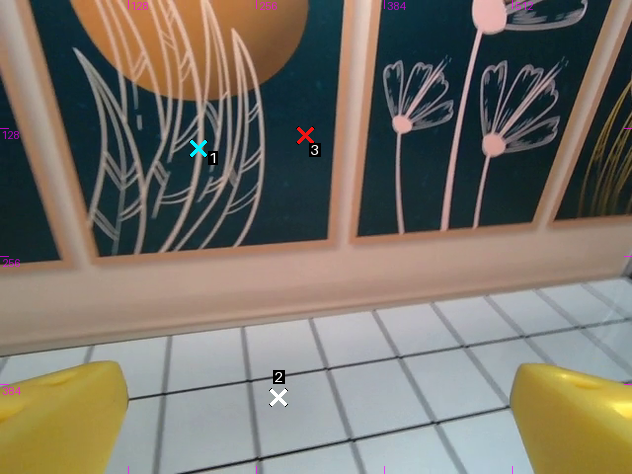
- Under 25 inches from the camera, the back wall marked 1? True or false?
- true
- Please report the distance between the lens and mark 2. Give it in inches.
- 18.2 inches
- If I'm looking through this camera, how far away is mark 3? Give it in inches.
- 19.1 inches
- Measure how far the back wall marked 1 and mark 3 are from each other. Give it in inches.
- 5.1 inches
